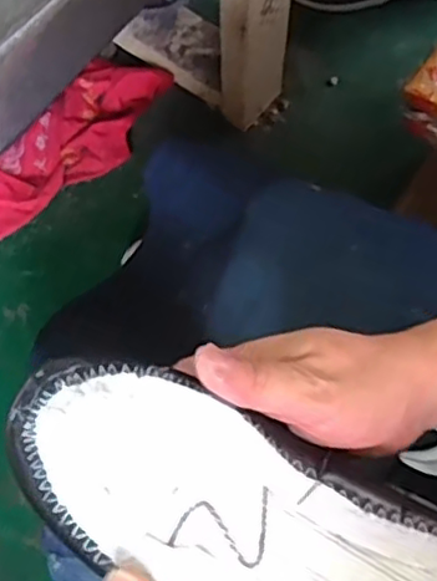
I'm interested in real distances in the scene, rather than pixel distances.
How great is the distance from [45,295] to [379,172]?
1.872ft

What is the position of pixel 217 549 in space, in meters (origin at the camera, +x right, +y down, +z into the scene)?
(-0.001, 0.106, 0.313)

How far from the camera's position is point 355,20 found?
4.280ft

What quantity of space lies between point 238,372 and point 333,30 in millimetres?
1107

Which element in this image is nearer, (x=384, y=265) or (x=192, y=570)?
(x=192, y=570)

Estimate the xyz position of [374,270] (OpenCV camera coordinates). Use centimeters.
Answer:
(10.9, -1.5, 53.0)

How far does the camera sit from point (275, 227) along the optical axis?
565 mm

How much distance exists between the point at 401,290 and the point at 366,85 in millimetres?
865

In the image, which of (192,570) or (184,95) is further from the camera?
(184,95)

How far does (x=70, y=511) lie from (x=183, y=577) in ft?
0.175

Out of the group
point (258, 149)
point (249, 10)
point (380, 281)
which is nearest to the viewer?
point (380, 281)

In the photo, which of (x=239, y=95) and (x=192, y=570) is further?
(x=239, y=95)

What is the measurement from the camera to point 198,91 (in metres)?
1.173

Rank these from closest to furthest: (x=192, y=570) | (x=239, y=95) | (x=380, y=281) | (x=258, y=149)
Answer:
(x=192, y=570)
(x=380, y=281)
(x=239, y=95)
(x=258, y=149)

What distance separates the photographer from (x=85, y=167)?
117.8cm

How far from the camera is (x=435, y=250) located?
53.8cm

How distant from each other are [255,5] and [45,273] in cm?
50.8

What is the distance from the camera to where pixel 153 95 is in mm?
1184

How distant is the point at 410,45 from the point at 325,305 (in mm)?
917

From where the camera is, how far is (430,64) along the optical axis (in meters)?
0.690

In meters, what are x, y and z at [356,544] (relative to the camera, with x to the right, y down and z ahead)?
(0.059, 0.109, 0.334)

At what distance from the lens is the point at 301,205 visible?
1.868 feet

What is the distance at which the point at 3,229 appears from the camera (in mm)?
1156
